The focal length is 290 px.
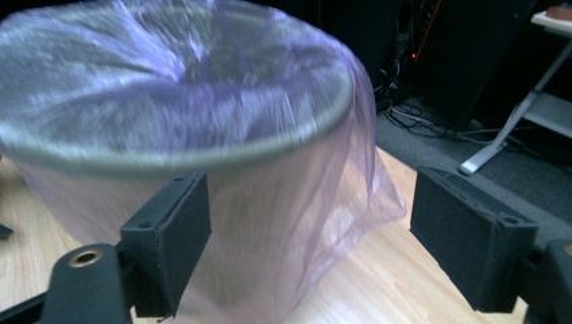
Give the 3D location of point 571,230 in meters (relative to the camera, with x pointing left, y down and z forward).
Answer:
(-1.265, 0.301, 1.293)

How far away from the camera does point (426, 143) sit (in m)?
1.687

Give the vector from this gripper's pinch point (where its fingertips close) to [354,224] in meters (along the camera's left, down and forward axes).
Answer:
(-0.071, 0.066, 0.230)

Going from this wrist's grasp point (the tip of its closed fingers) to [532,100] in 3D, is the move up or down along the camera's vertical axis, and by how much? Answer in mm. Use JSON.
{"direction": "up", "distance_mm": 316}

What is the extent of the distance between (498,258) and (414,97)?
2.229 metres

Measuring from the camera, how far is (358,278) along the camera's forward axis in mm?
300

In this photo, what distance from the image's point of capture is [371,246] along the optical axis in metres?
0.332

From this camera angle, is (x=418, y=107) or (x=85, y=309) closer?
(x=85, y=309)

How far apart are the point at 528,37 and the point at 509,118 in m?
0.451

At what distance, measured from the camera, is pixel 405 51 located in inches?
71.67

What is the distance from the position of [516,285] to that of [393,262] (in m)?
0.272

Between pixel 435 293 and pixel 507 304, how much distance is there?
269 millimetres

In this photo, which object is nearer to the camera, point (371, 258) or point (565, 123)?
point (371, 258)

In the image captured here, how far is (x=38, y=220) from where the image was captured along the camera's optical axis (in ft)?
1.001

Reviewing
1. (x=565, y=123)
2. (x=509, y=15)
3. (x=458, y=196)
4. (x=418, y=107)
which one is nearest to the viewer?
(x=458, y=196)

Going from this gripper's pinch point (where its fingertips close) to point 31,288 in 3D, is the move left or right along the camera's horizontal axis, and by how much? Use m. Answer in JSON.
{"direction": "left", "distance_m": 0.230}

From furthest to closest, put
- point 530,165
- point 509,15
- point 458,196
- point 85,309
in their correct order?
point 530,165 → point 509,15 → point 458,196 → point 85,309

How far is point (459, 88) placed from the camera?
155.5cm

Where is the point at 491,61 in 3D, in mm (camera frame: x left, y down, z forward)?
(-955, -466, 1346)

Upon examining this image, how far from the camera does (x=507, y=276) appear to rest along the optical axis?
0.218 ft

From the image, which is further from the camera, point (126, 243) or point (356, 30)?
point (356, 30)

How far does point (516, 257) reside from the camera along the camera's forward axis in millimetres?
65

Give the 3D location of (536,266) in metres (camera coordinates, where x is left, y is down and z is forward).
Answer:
(-0.053, 0.022, 0.062)

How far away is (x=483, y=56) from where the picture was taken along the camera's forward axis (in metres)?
1.389

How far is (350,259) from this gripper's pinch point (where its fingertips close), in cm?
23.4

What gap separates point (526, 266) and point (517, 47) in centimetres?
169.1

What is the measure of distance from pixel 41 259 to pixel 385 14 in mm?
1494
